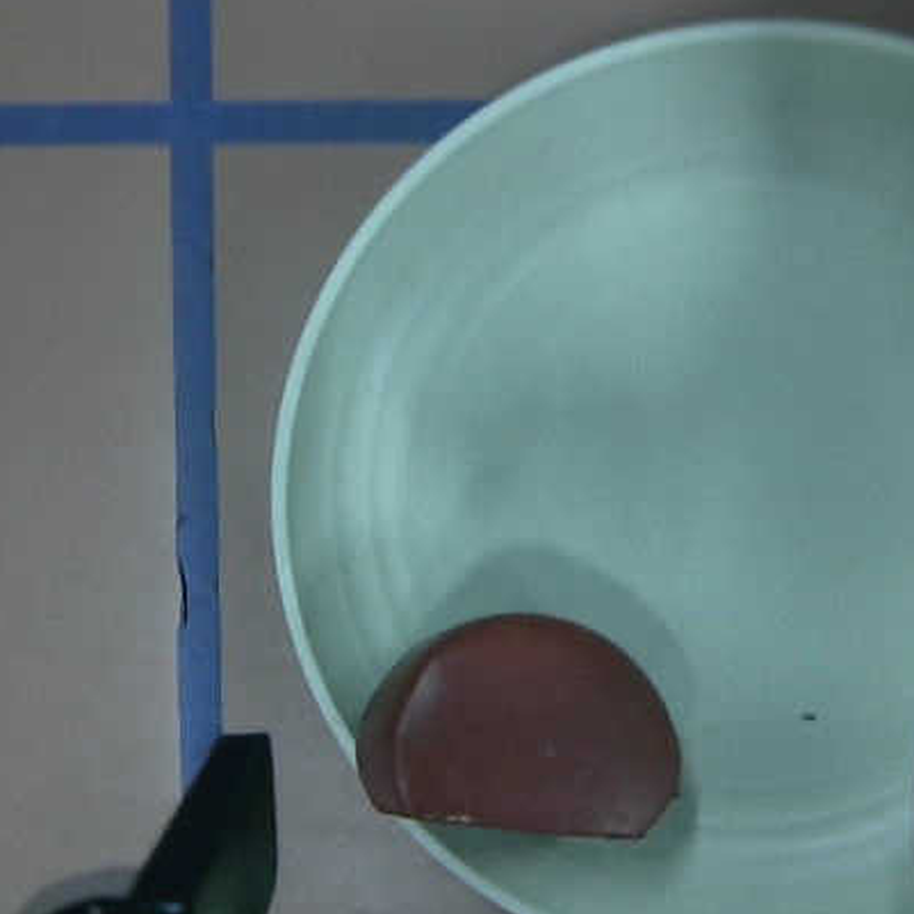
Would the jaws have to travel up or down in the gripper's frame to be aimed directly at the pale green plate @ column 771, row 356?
up

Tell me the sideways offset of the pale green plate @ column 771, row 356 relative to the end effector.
right: 46 millimeters

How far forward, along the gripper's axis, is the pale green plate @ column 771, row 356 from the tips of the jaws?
roughly 77 millimeters

